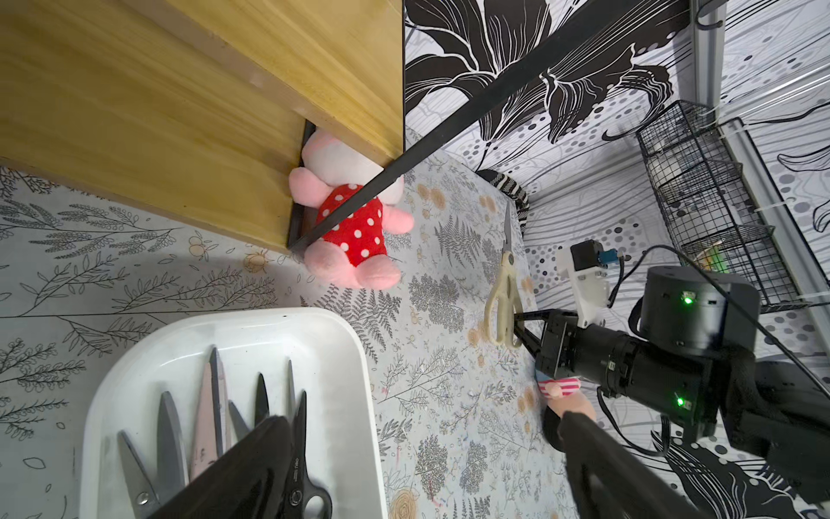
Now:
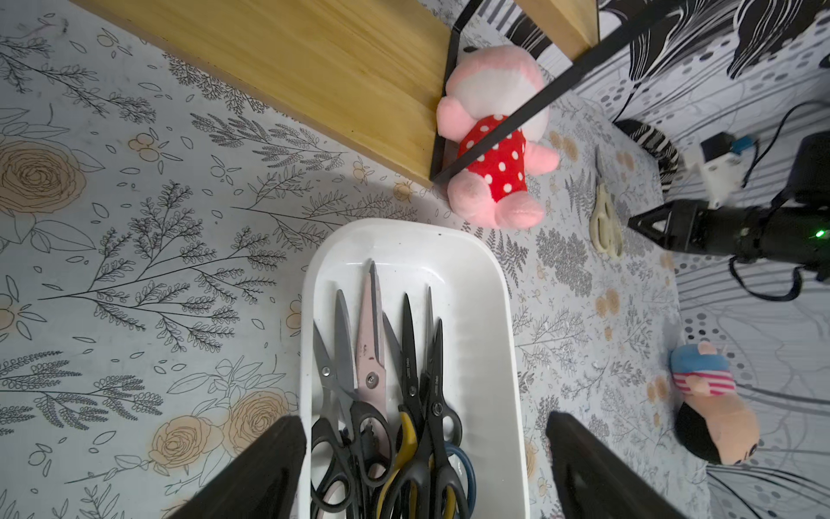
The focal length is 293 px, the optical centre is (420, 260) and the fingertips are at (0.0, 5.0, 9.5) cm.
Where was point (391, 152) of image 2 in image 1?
[237, 224]
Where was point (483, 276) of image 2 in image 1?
[342, 345]
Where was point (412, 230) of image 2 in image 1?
[253, 317]
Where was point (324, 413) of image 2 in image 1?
out of view
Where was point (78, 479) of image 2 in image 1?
out of view
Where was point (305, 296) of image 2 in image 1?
[91, 422]
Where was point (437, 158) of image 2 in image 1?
[296, 224]
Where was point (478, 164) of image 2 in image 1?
[333, 233]
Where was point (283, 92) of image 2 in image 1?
[80, 170]
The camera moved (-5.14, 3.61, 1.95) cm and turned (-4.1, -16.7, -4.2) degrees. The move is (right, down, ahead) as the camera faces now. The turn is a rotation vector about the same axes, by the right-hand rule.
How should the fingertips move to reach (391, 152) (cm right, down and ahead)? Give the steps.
Same point in image 1: (237, 224)
Lens distortion: small
With the camera's turn undone = (237, 224) rotated by (4.1, 16.7, 4.2) degrees = (342, 199)
Disparity in x = 342 − 391 = -49 px
Pixels from centre = 342 − 420 = -78 px
Depth = (focal length × move right − pixels from centre × move ahead) / disparity = (293 × (-5.14) − (-78) × 1.95) / (-49) = (-1506.02 − (-152.1)) / (-49) = -1353.92 / (-49) = 27.6 cm
Right of the camera ≈ -2.8 cm
Down from the camera ≈ -9.6 cm
From the fingertips = (right, down, depth) − fingertips = (-2.8, -9.6, 27.6) − (0.0, 5.0, 9.5) = (-2.8, -14.6, 18.1) cm
Would the fingertips close on that exact spot? no
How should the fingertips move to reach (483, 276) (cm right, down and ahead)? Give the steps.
Same point in image 1: (342, 345)
Lens distortion: small
With the camera's turn undone = (342, 345) rotated by (4.1, 16.7, 4.2) degrees = (425, 317)
Disparity in x = 425 − 483 = -58 px
Pixels from centre = 425 − 420 = 5 px
Depth = (focal length × move right − pixels from centre × move ahead) / disparity = (293 × (-5.14) − 5 × 1.95) / (-58) = (-1506.02 − 9.75) / (-58) = -1515.77 / (-58) = 26.1 cm
Right of the camera = (x − centre x) × depth / focal length = (483 − 420) × 26.1 / 293 = 5.6 cm
Down from the camera = (y − centre y) × depth / focal length = (276 − 260) × 26.1 / 293 = 1.4 cm
From the fingertips = (right, down, depth) − fingertips = (5.6, 1.4, 26.1) − (0.0, 5.0, 9.5) = (5.6, -3.6, 16.6) cm
Would the fingertips close on that exact spot? no
